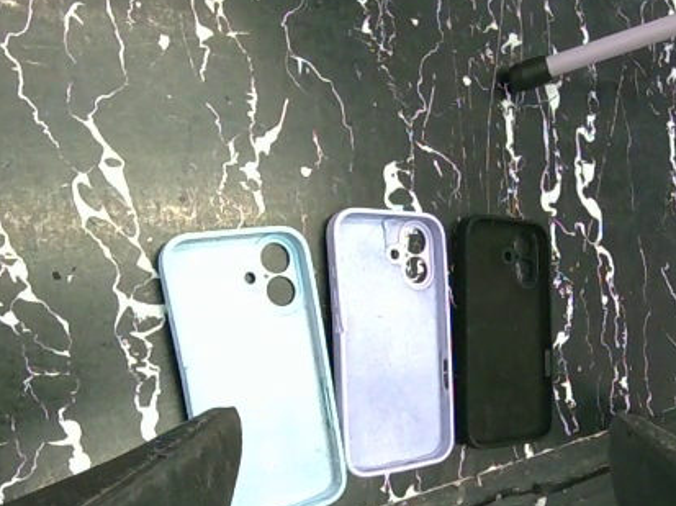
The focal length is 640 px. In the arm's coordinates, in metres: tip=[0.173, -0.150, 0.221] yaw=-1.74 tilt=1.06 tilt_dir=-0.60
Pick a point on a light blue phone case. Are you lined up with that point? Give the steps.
Light blue phone case: at (252, 352)
Spot straight below the gripper: (174, 398)
Gap right in the picture ≈ 0.038 m
Gap up in the picture ≈ 0.023 m
Picture right, in the arm's axes = (cos(yaw), sin(yaw)) = (cos(-1.74), sin(-1.74)) = (-0.168, -0.986)
Picture up, in the arm's axes = (-sin(yaw), cos(yaw)) = (0.986, -0.168)
Move = gap right * picture right + gap up * picture up = 0.038 * (-0.168, -0.986) + 0.023 * (0.986, -0.168) = (0.016, -0.041) m
New position = tip + move = (0.173, -0.150) + (0.016, -0.041) = (0.189, -0.191) m
Length of the move = sqrt(0.016^2 + (-0.041)^2) = 0.044 m
Lined up (within 0.02 m)? 0.044 >= 0.02, so no
